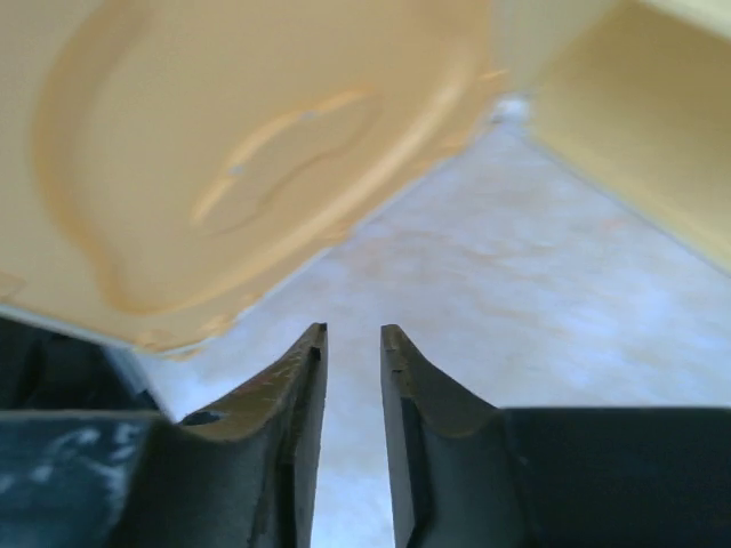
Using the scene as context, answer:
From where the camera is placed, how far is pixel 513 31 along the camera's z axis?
29.3 cm

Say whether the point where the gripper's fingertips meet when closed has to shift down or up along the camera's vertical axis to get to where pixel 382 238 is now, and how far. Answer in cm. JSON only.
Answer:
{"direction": "up", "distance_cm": 5.4}

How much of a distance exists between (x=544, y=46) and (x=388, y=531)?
36.8 centimetres

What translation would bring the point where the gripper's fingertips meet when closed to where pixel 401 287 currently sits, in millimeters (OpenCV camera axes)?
(33, -13, 211)

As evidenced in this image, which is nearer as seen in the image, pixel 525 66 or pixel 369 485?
pixel 369 485

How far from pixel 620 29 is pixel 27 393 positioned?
561 mm

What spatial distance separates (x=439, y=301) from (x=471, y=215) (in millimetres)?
78

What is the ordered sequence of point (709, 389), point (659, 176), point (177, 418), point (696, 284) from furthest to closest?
point (177, 418)
point (659, 176)
point (696, 284)
point (709, 389)

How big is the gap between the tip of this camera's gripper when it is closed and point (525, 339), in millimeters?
210

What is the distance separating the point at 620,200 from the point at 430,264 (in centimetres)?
15.2

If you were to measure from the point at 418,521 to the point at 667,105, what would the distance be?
39.9 cm

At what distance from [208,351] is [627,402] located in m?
0.323

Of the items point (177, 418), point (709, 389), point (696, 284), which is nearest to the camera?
point (709, 389)

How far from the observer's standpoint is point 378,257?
0.376 meters

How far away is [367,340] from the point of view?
0.352 m

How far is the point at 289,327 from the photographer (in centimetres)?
37.5

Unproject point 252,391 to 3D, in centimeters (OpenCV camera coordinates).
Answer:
(-2.3, 2.3, 9.2)

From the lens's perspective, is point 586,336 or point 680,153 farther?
point 680,153

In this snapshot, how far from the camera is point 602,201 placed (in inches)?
13.44

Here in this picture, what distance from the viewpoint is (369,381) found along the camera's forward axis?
34.0 centimetres

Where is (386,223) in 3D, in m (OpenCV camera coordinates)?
(0.018, -0.047, 0.385)

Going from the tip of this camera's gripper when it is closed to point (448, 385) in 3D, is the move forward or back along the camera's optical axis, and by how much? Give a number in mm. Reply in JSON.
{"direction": "back", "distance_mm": 52}

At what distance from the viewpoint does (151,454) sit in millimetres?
32

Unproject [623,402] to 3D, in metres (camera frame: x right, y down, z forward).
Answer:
(0.168, 0.081, 0.290)

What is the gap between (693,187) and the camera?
0.323m

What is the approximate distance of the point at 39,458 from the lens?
31 millimetres

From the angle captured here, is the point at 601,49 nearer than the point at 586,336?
No
